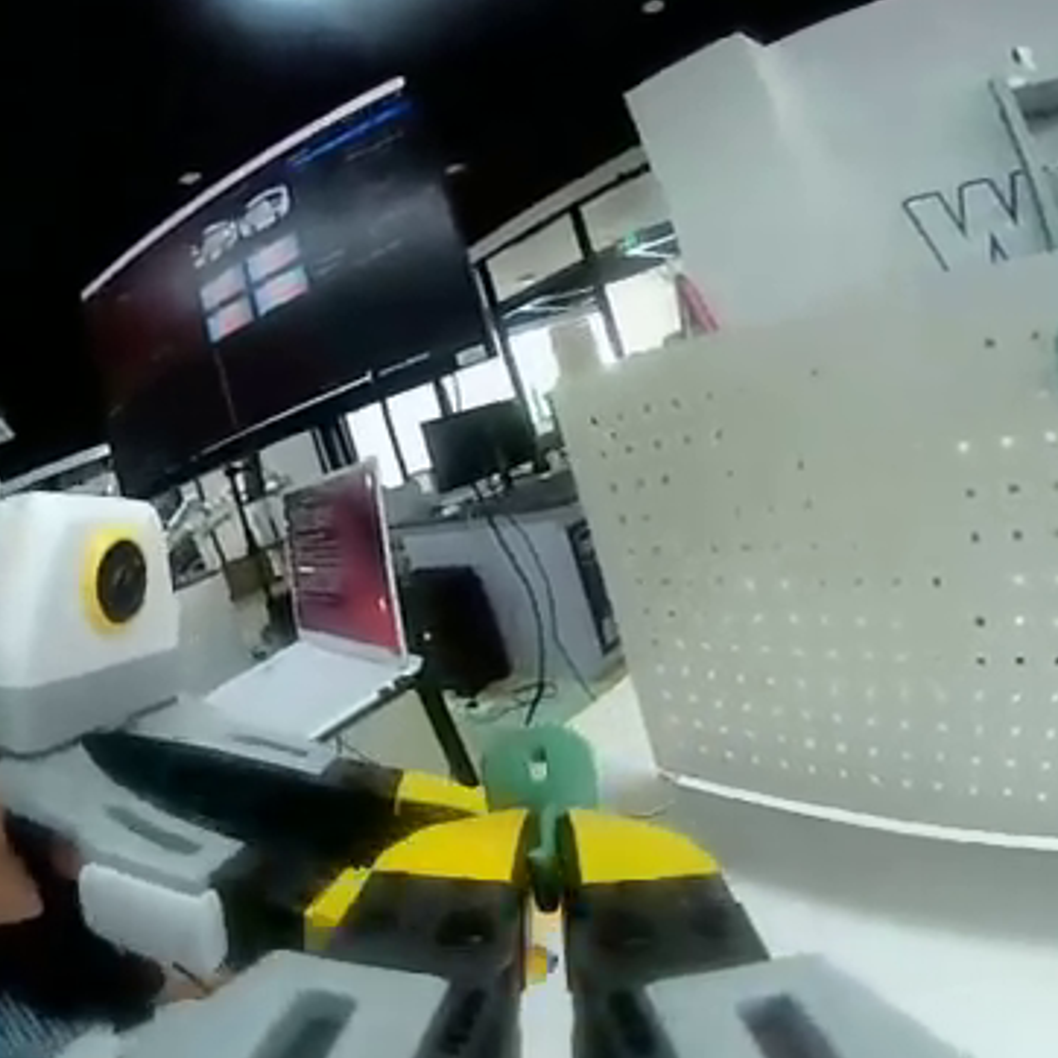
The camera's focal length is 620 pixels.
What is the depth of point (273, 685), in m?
0.785
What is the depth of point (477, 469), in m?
3.054
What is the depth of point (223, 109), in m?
1.900
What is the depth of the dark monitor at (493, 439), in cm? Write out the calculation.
Physical span ≈ 53.6 cm
Endpoints: (430, 458), (532, 429)
Span in pixels = √((532 − 430)² + (458 − 429)²) = 106 px
Distance = focal length × physical span ÷ span in pixels = 620 × 53.6 ÷ 106 = 313.5 cm
